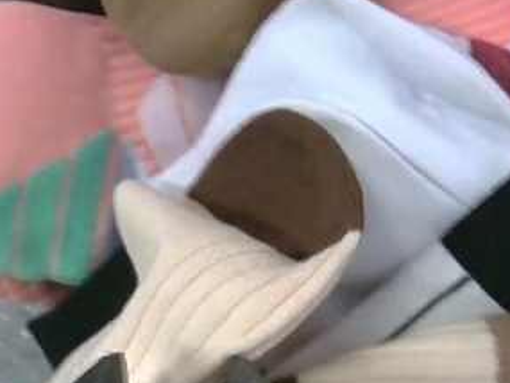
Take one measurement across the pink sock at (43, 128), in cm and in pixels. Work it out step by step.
Actual size ≈ 9.3 cm
Endpoints: (9, 297), (67, 13)
Size in pixels = √((67 - 9)² + (297 - 13)²) = 290 px
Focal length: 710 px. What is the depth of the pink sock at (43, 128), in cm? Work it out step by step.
Distance from the camera = focal length · actual size / size in pixels = 710 · 9.3 / 290 = 22.8 cm
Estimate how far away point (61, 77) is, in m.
0.22
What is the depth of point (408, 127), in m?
0.17
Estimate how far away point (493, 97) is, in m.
0.16
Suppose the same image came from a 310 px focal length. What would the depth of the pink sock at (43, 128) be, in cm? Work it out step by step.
Distance from the camera = focal length · actual size / size in pixels = 310 · 9.3 / 290 = 9.9 cm
